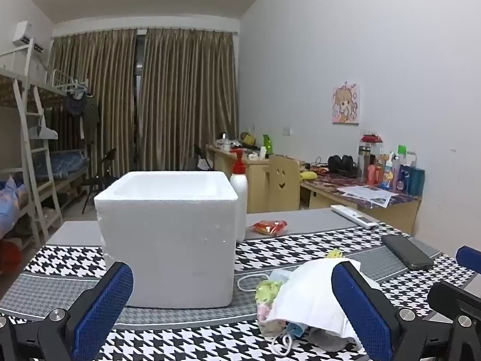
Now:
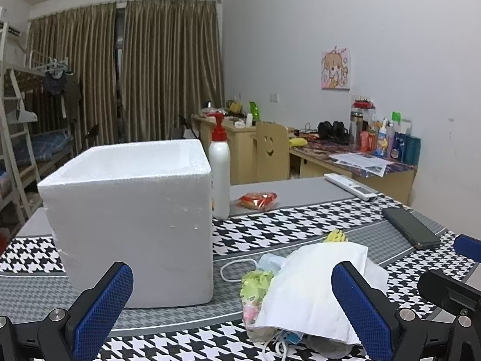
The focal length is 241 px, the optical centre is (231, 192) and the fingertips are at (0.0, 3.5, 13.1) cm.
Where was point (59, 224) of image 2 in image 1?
[109, 232]
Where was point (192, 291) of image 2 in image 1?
[214, 296]
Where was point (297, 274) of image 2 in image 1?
[302, 281]
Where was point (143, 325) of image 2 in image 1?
[171, 321]
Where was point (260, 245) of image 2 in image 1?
[271, 264]
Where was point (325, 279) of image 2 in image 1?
[324, 284]
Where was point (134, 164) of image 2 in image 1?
[167, 189]
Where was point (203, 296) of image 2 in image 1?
[223, 300]
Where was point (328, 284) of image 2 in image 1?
[328, 287]
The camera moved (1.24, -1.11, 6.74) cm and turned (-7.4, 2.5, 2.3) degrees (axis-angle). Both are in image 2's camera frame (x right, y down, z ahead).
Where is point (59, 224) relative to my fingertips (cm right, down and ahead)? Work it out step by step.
Same point in image 1: (109, 232)
Lens distortion: too large to triangulate
Estimated depth ≈ 18.8 cm
Right of the camera ≈ -16.6 cm
Down from the camera ≈ 3.1 cm
From the fingertips = (right, down, depth) − fingertips = (-16.6, 3.1, 18.8) − (0.0, 3.5, 13.1) = (-16.6, -0.4, 5.7) cm
Is that point where the fingertips would close? no
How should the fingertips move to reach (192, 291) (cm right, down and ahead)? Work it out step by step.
Same point in image 1: (214, 296)
Lens distortion: small
With the camera's turn undone = (214, 296) rotated by (7.4, -2.5, -2.3) degrees = (208, 262)
Parallax in y = 262 − 291 = -29 px
Pixels from centre = 262 − 192 = 70 px
Depth = (focal length × move down − pixels from centre × move ahead) / parallax = (241 × (-1.11) − 70 × 6.74) / (-29) = (-267.51 − 471.8) / (-29) = -739.31 / (-29) = 25.5 cm
Right of the camera ≈ -4.5 cm
Down from the camera ≈ 11.2 cm
From the fingertips = (right, down, depth) − fingertips = (-4.5, 11.2, 25.5) − (0.0, 3.5, 13.1) = (-4.5, 7.7, 12.4) cm
Is that point where the fingertips would close? no
